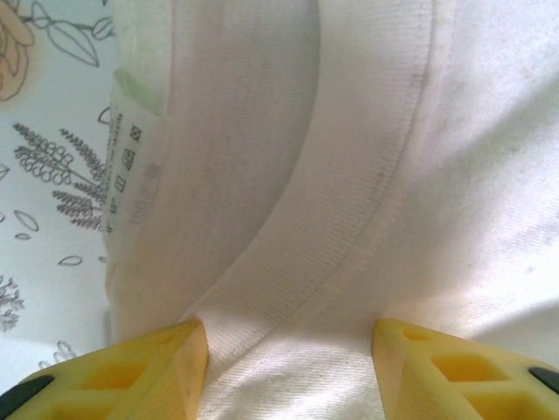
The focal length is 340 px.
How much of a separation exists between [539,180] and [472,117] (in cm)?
2.6

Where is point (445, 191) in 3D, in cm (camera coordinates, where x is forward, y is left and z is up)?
(8.8, -4.2, 0.5)

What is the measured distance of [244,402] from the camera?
9.8 cm

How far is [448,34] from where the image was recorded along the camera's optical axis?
0.076 metres

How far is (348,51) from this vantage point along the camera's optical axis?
0.253 ft

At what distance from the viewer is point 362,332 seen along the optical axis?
0.095m

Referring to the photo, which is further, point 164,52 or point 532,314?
point 532,314

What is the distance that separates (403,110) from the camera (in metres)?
0.080

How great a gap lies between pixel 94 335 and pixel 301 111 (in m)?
0.083

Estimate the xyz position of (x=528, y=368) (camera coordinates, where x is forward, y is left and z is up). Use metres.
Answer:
(0.064, -0.047, -0.030)

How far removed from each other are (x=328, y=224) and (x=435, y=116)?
0.120 ft

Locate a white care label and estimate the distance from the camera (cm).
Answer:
(125, 171), 8.2 cm

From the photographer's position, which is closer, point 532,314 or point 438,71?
point 438,71

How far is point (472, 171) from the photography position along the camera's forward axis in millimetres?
87

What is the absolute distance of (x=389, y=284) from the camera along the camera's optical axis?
0.093 metres

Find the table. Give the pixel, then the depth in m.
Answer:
[44, 201], 0.084 m

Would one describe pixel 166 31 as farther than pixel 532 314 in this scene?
No

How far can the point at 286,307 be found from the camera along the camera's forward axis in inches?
3.52

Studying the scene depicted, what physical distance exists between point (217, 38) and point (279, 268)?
5.6 centimetres
